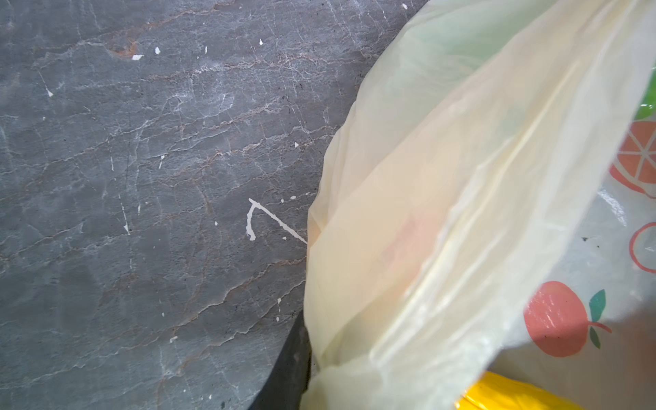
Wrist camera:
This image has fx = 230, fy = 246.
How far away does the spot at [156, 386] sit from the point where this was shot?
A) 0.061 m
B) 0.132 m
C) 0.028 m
B
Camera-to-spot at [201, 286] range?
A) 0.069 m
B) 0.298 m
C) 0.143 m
C
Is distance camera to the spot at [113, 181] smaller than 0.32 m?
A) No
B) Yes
B
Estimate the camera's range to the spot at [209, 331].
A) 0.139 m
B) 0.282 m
A
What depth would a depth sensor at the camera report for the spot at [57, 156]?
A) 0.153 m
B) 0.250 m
A
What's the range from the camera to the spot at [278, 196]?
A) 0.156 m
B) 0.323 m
A
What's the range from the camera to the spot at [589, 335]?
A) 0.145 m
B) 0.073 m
A
